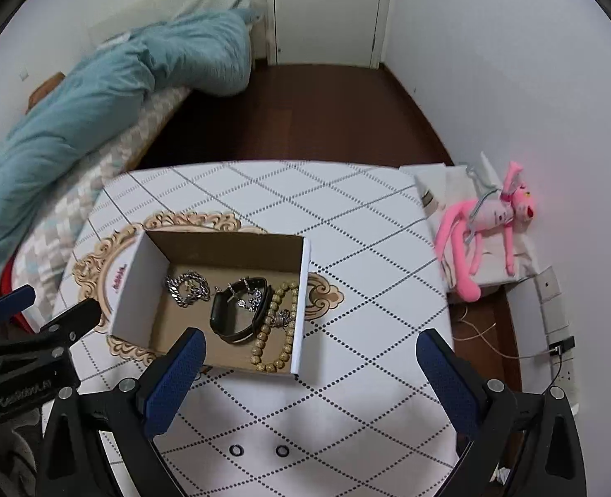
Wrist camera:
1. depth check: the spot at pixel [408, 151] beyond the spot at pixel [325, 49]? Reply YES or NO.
NO
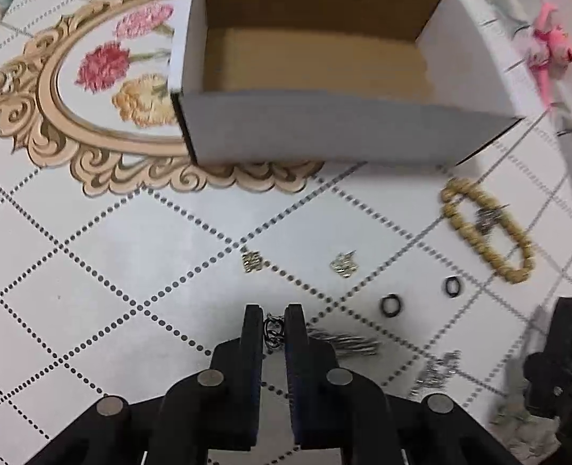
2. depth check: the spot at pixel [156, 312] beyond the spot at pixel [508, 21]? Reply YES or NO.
NO
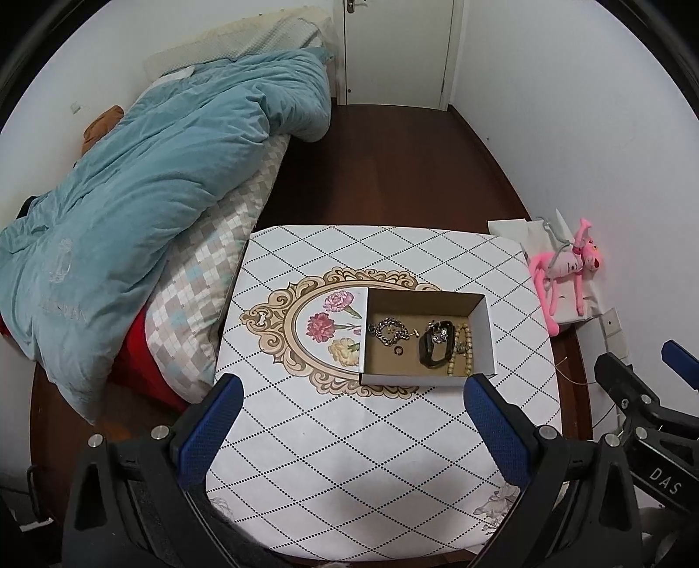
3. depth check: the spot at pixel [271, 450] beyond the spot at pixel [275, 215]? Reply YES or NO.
NO
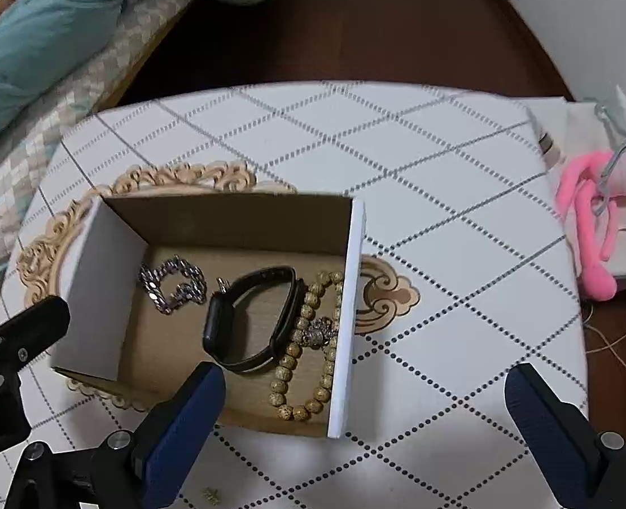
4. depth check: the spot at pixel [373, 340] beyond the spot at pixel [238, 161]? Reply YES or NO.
NO
